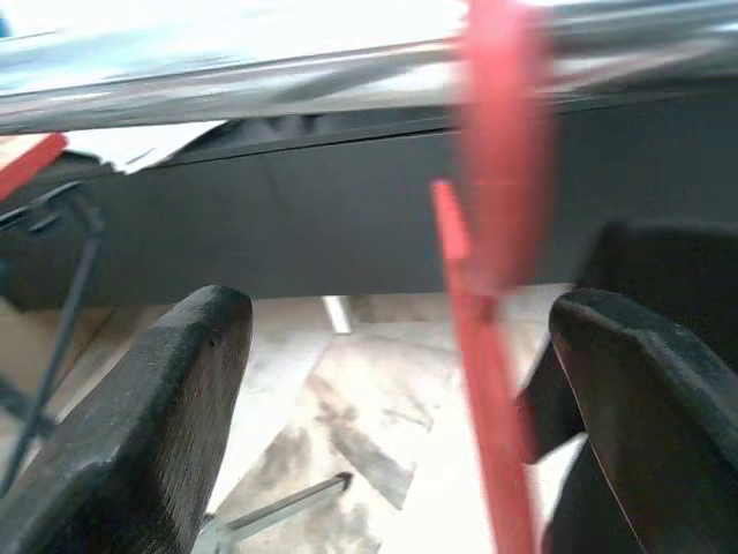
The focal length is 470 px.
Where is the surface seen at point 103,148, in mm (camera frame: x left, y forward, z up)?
(465, 797, 222)

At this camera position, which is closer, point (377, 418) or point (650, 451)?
point (650, 451)

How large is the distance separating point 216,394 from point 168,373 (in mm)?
15

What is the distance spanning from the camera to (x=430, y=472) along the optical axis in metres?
0.86

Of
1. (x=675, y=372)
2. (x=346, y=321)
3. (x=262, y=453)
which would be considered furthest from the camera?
(x=346, y=321)

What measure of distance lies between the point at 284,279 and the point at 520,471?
33.87 inches

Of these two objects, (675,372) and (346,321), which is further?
(346,321)

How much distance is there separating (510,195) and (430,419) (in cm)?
91.0

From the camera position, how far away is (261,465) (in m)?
0.94

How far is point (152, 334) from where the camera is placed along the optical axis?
7.4 centimetres

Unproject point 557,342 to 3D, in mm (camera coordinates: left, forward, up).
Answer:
(-38, 98, -13)

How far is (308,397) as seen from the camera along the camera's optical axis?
40.65 inches

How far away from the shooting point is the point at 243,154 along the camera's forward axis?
76.7 centimetres

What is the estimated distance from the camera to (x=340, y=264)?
0.88 metres

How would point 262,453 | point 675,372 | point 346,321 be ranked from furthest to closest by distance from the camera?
point 346,321 → point 262,453 → point 675,372

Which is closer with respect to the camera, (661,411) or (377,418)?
(661,411)

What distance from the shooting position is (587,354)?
85 mm

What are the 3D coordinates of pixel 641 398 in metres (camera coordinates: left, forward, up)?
(-0.040, 0.070, -0.018)

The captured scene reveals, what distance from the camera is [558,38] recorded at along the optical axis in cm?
6.5

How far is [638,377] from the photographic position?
7.0 centimetres

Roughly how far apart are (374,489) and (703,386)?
0.88 m

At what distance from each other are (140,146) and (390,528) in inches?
30.29
